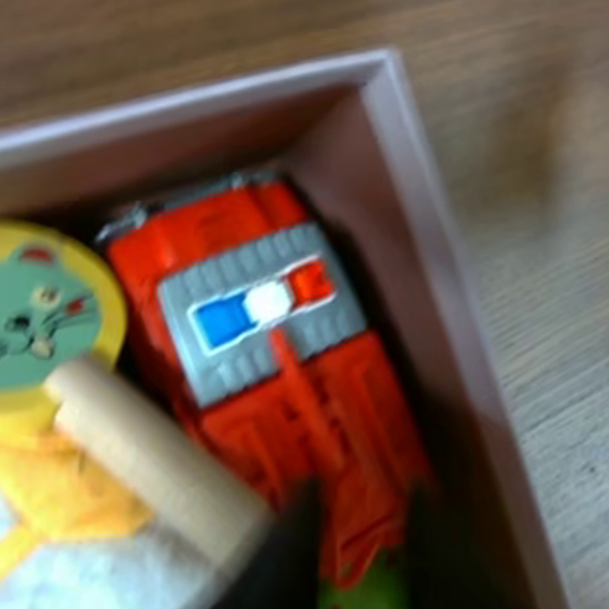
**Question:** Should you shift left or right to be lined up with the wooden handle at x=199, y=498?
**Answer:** left

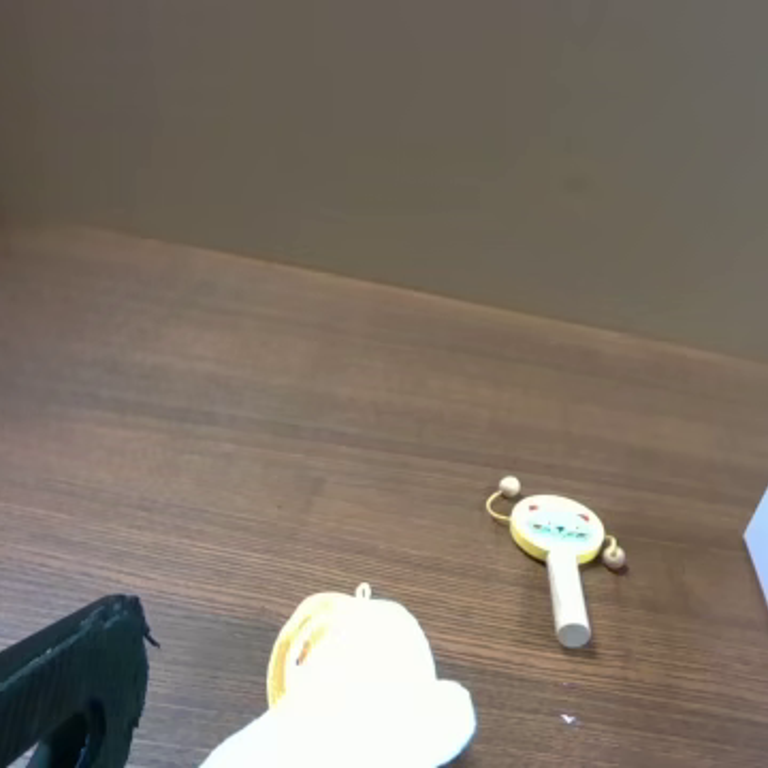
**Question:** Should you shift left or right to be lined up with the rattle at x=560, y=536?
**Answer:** right

